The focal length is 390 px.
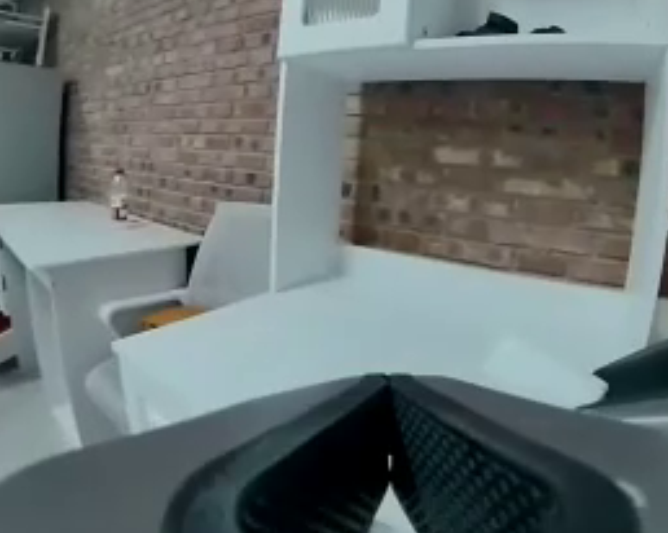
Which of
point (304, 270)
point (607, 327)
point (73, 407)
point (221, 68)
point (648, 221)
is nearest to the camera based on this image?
point (648, 221)

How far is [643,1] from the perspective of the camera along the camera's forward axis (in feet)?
1.431

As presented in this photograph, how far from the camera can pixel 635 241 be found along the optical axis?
590mm

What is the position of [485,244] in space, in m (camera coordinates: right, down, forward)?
(0.363, -0.046, 0.896)

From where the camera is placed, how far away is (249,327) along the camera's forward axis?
0.718 m

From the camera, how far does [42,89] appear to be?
196.2 centimetres

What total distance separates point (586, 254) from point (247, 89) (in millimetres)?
1149

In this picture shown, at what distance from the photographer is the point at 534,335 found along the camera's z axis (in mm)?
684

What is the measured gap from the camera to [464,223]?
2.999 feet

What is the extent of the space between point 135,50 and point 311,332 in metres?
1.708

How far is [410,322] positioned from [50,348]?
1.273m

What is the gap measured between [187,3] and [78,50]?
120.5 cm

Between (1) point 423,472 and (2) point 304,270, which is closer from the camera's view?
(1) point 423,472

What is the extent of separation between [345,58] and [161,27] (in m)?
1.275

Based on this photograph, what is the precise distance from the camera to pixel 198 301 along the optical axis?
51.61 inches

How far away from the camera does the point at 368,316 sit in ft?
2.581

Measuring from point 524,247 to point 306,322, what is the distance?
1.708 ft

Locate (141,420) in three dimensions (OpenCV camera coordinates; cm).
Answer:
(-31.2, 25.4, 61.3)

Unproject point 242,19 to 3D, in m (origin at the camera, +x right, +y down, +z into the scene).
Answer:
(-0.351, -0.852, 1.199)

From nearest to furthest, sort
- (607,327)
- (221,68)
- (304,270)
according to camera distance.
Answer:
1. (607,327)
2. (304,270)
3. (221,68)

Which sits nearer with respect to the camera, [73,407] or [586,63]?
[586,63]

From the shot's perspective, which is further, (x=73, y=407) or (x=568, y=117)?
(x=73, y=407)

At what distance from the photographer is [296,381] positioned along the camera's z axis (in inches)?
21.93
